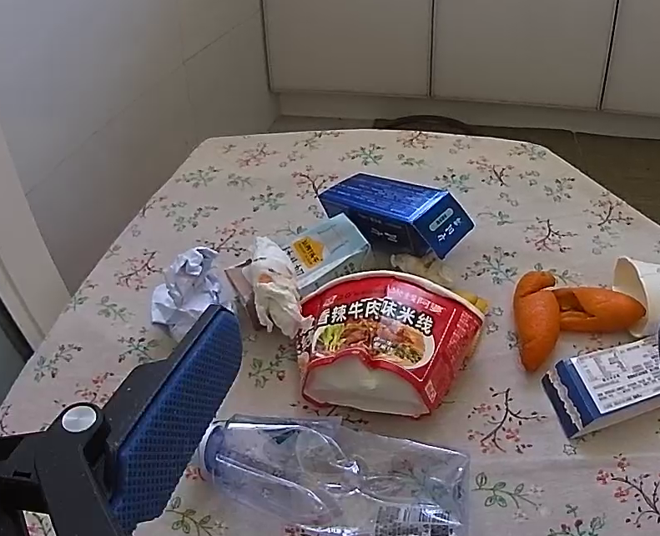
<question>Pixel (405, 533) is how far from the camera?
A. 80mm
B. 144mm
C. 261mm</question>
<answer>C. 261mm</answer>
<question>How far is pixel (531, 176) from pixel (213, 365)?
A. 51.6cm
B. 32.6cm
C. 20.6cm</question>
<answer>A. 51.6cm</answer>
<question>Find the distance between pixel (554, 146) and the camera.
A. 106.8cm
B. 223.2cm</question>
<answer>A. 106.8cm</answer>
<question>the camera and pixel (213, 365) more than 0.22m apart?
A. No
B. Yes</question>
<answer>A. No</answer>
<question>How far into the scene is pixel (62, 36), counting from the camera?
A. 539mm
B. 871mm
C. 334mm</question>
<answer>A. 539mm</answer>
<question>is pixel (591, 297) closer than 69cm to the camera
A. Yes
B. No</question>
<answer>A. Yes</answer>
